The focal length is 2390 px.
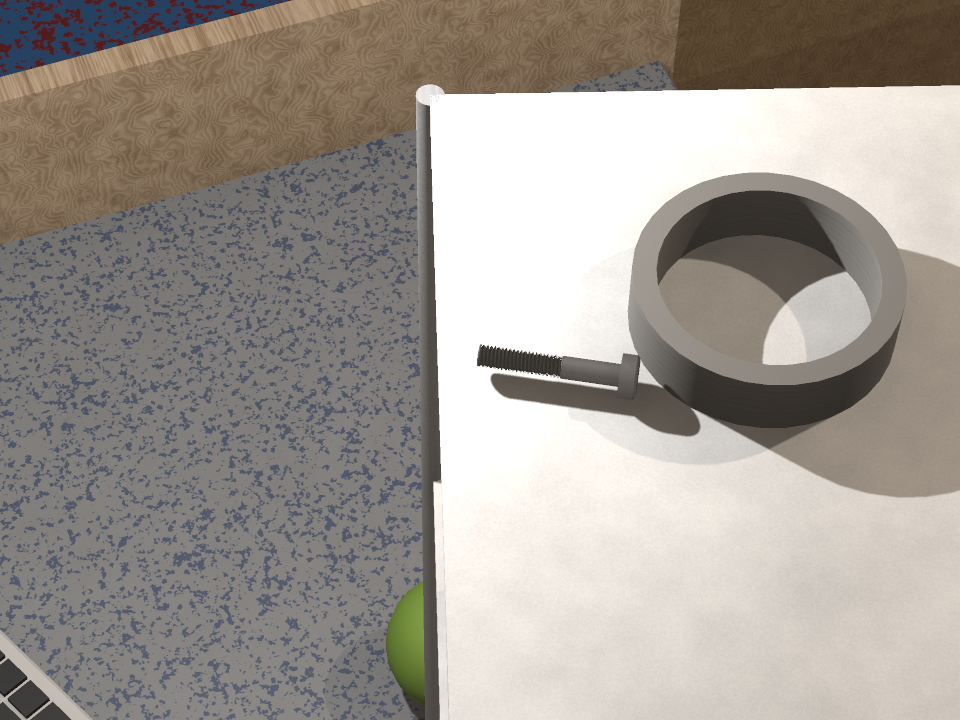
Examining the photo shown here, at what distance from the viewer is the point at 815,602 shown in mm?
755

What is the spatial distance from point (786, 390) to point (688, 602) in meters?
0.079

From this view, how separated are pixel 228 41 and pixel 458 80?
0.174 meters

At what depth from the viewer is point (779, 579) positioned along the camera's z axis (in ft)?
2.492

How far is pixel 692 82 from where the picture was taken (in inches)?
91.69

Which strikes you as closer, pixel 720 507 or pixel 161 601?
pixel 720 507

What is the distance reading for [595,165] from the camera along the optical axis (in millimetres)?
865

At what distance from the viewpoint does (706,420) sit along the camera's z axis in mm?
797

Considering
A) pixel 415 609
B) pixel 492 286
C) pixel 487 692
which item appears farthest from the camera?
pixel 415 609

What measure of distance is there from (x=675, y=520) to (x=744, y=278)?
0.105 meters

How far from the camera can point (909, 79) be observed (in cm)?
245.8

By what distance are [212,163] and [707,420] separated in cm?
77.9

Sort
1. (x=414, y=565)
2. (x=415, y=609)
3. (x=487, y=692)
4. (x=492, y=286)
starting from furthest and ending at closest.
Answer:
(x=414, y=565), (x=415, y=609), (x=492, y=286), (x=487, y=692)

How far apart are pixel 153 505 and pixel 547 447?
0.637 m

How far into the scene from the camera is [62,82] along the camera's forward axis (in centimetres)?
142.2

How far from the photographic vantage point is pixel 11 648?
4.307ft

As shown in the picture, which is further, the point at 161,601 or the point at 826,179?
the point at 161,601

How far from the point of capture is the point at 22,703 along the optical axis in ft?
4.229

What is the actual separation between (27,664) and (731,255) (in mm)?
610

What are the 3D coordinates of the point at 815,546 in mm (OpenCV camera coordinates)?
(108, 60, 767)

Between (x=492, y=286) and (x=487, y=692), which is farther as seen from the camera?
(x=492, y=286)

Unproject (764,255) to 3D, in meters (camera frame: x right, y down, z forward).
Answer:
(0.100, -0.037, 0.841)

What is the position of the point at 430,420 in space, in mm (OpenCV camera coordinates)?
(-22, 26, 1041)
